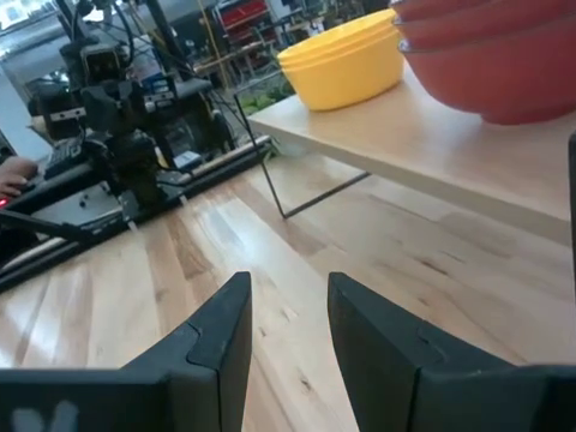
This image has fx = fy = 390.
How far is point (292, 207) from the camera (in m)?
0.565
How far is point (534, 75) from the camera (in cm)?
16.3
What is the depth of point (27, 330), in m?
0.542
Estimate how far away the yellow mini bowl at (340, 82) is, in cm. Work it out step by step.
Physical size: about 4.3 cm
Opposite edges: (342, 54), (357, 101)
Size in the image = sqrt((357 - 342)^2 + (101 - 54)^2) = 49 px
Depth = focal length * physical size / size in the image = 390 * 4.3 / 49 = 34.2 cm
